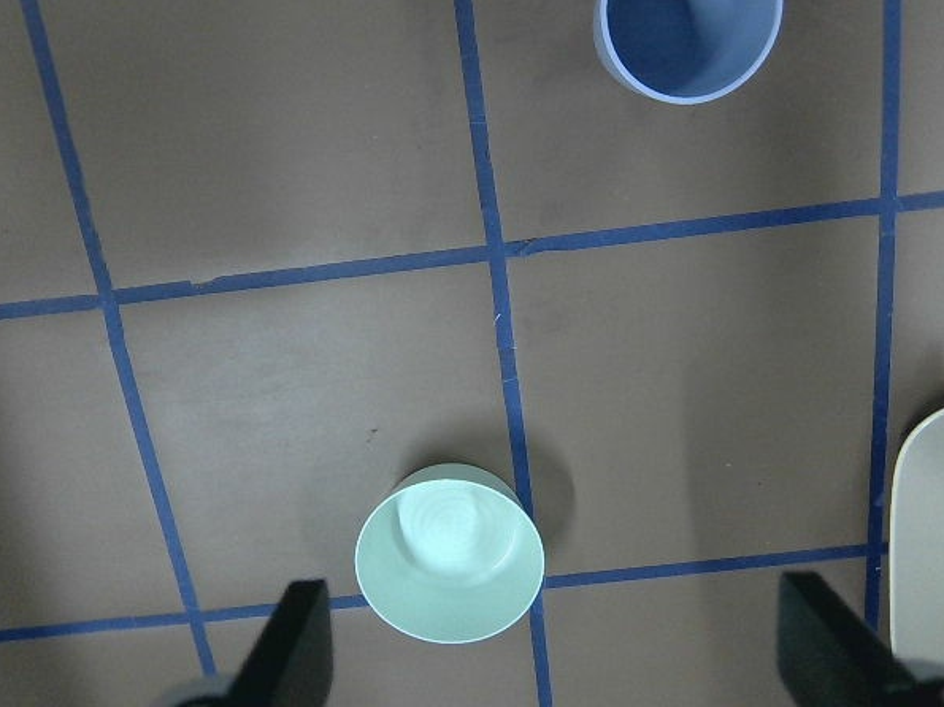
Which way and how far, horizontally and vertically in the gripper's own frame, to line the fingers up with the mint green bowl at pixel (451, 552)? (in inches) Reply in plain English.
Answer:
To center the mint green bowl at pixel (451, 552) on the tool axis, the gripper moves 1.7 inches left and 5.3 inches down.
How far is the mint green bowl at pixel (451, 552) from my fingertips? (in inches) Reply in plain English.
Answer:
The straight-line distance between the gripper tips and the mint green bowl at pixel (451, 552) is 14.3 inches.
